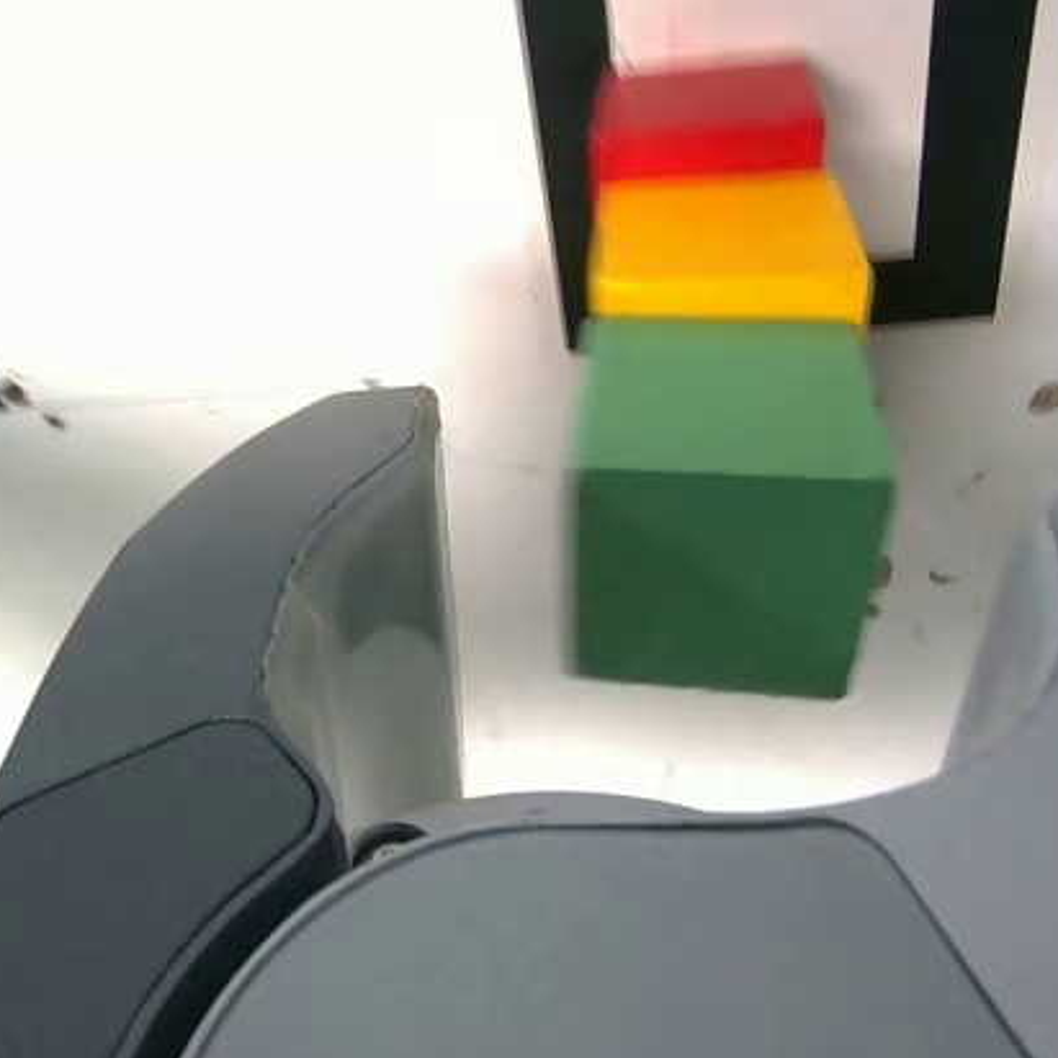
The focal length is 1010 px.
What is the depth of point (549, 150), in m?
0.223
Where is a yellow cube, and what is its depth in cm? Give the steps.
Location: (729, 245)
Edge pixels: (597, 241), (862, 249)
Span in pixels = sqrt((862 - 597)^2 + (249 - 241)^2) = 265 px
True span ≈ 4.1 cm
Distance = focal length * true span / span in pixels = 1010 * 4.1 / 265 = 15.6 cm
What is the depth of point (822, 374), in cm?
13.1
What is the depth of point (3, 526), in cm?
33.2
